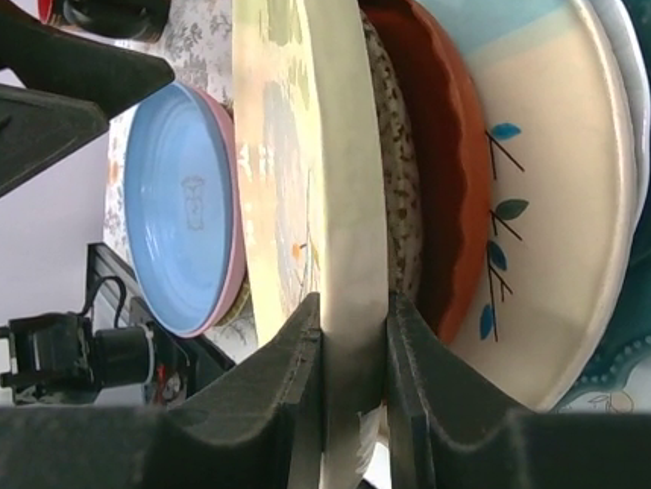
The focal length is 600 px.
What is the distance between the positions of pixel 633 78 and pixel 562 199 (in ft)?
0.130

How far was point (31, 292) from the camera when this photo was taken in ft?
2.898

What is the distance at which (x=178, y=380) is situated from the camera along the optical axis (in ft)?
1.985

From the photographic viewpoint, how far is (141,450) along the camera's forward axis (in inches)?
1.33

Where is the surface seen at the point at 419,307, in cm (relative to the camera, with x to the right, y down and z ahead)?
(3.1, 2.0, 19.2)

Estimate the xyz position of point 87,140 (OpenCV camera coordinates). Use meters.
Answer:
(-0.095, -0.042, 0.242)

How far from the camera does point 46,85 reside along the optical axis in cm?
32.9

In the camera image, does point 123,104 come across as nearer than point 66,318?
Yes

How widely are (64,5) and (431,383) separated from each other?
0.607m

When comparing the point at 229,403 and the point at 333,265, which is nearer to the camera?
the point at 229,403

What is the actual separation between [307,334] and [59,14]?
0.586 metres

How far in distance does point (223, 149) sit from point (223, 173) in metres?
0.017

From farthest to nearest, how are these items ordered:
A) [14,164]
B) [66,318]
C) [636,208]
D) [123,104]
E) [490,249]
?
[66,318] → [123,104] → [14,164] → [490,249] → [636,208]

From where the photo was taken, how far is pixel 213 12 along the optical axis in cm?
53.4

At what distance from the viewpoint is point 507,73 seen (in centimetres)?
19.2

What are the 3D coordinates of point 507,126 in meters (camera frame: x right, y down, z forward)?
(0.060, -0.039, 0.193)

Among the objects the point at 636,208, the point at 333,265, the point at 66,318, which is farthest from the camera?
the point at 66,318

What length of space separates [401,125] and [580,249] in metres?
0.066

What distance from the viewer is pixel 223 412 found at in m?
0.076

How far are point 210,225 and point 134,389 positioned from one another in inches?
12.43

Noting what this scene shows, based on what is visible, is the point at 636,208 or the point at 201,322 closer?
the point at 636,208

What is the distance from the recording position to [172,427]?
38 mm

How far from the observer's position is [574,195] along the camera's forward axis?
17.1cm
